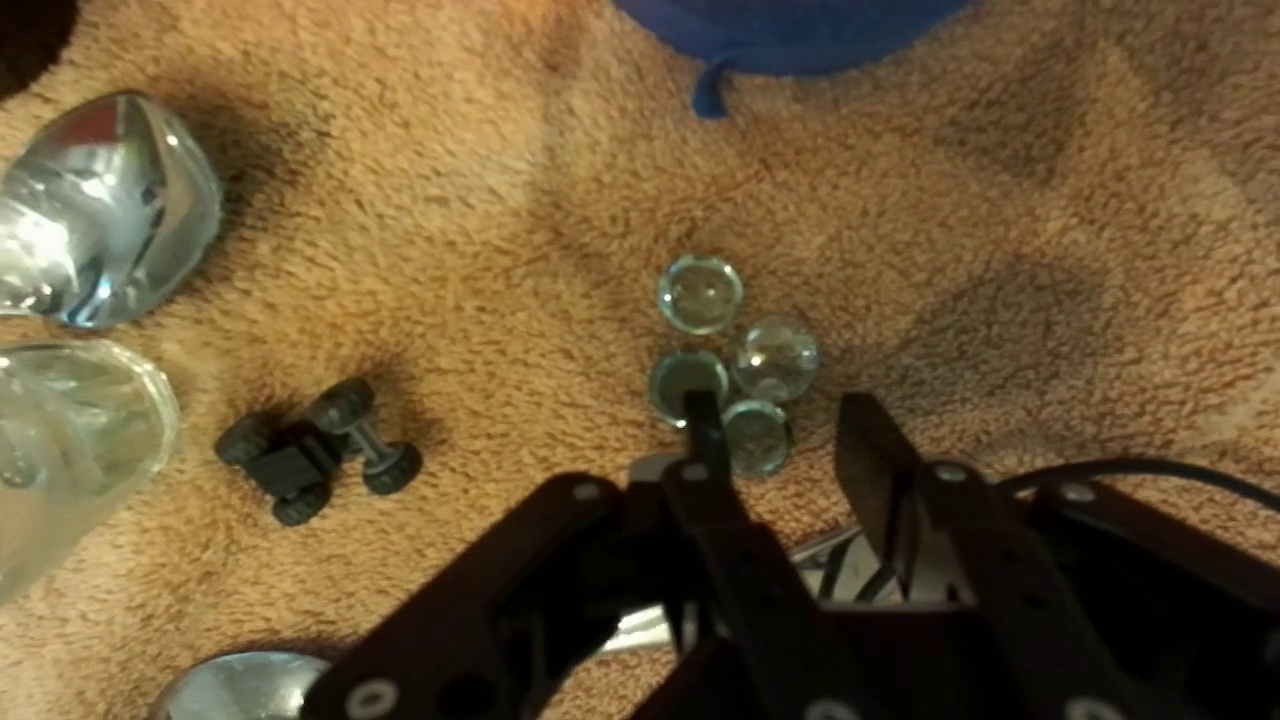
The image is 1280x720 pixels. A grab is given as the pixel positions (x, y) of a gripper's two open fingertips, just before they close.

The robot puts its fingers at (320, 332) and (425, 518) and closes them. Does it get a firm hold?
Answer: Yes

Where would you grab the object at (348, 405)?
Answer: [[267, 289], [477, 554]]

